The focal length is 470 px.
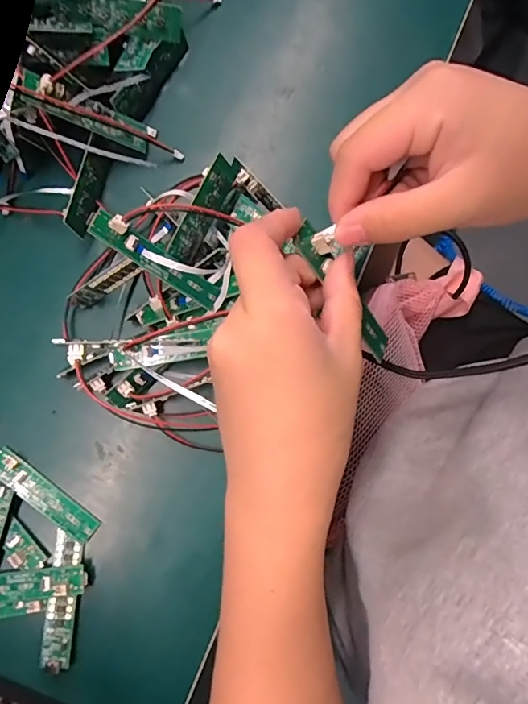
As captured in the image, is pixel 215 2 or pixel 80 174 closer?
pixel 80 174

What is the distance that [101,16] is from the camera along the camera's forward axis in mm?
318

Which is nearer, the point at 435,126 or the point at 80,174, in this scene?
the point at 435,126

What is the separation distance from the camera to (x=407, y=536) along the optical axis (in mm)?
247

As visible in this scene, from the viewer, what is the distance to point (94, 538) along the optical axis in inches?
12.15

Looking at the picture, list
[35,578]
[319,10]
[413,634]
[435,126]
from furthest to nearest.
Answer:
[319,10], [35,578], [413,634], [435,126]

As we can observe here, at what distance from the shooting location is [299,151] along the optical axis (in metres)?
0.346

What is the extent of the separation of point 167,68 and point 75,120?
0.286ft

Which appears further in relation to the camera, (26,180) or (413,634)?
(26,180)

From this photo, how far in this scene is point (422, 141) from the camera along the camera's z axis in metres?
0.178

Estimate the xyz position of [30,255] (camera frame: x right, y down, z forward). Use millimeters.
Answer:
(-169, -70, 337)

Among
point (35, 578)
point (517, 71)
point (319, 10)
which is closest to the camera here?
point (35, 578)

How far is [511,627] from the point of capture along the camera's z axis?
6.94 inches

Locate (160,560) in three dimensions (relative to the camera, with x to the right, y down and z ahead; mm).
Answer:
(-70, 141, 315)

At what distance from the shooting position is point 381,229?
7.49 inches

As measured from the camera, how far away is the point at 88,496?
0.313 m

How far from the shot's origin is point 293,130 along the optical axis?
34.9cm

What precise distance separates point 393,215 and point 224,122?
22.4cm

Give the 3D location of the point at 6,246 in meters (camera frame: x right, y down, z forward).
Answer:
(-0.186, -0.076, 0.336)

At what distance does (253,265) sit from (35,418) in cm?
22.8

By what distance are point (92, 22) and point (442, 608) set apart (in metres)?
0.404

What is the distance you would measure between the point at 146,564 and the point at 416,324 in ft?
0.994

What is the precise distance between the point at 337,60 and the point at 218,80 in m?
0.094
